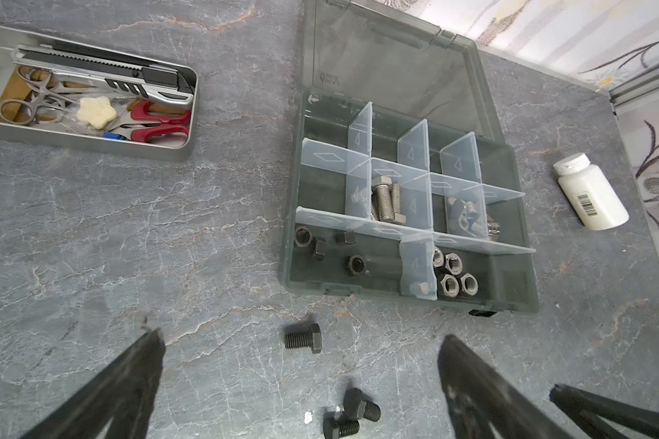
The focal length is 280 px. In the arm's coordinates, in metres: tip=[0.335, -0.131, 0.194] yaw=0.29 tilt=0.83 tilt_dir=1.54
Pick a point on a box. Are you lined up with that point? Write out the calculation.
Box: pixel (503, 283)
Spot straight below the gripper: (235, 306)
Gap right in the picture ≈ 0.319 m
Gap up in the picture ≈ 0.019 m
Picture right, in the arm's axes = (cos(yaw), sin(yaw)) = (cos(0.29), sin(0.29)) = (0.958, 0.286)
Picture up, in the arm's axes = (-sin(yaw), cos(yaw)) = (-0.286, 0.958)
Move = gap right · picture right + gap up · picture up = 0.319 · (0.958, 0.286) + 0.019 · (-0.286, 0.958) = (0.300, 0.109) m
New position = tip + move = (0.335, -0.131) + (0.300, 0.109) = (0.635, -0.022) m
Length of the move = √(0.300² + 0.109²) = 0.319 m
Lined up (within 0.02 m)? 0.319 ≥ 0.02, so no
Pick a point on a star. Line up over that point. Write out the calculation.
Star: pixel (96, 112)
Spot straight below the gripper: (235, 306)
Gap right in the picture ≈ -0.138 m
Gap up in the picture ≈ 0.159 m
Picture right, in the arm's axes = (cos(yaw), sin(yaw)) = (cos(0.29), sin(0.29)) = (0.958, 0.286)
Picture up, in the arm's axes = (-sin(yaw), cos(yaw)) = (-0.286, 0.958)
Move = gap right · picture right + gap up · picture up = -0.138 · (0.958, 0.286) + 0.159 · (-0.286, 0.958) = (-0.178, 0.113) m
New position = tip + move = (0.335, -0.131) + (-0.178, 0.113) = (0.157, -0.018) m
Length of the move = √((-0.178)² + 0.113²) = 0.211 m
Already lined up (within 0.02 m)? 0.211 ≥ 0.02, so no
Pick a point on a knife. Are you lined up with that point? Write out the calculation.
Knife: pixel (104, 71)
Spot straight below the gripper: (235, 306)
Gap right in the picture ≈ -0.136 m
Gap up in the picture ≈ 0.195 m
Picture right, in the arm's axes = (cos(yaw), sin(yaw)) = (cos(0.29), sin(0.29)) = (0.958, 0.286)
Picture up, in the arm's axes = (-sin(yaw), cos(yaw)) = (-0.286, 0.958)
Move = gap right · picture right + gap up · picture up = -0.136 · (0.958, 0.286) + 0.195 · (-0.286, 0.958) = (-0.186, 0.148) m
New position = tip + move = (0.335, -0.131) + (-0.186, 0.148) = (0.149, 0.017) m
Length of the move = √((-0.186)² + 0.148²) = 0.238 m
Lined up (within 0.02 m)? 0.238 ≥ 0.02, so no
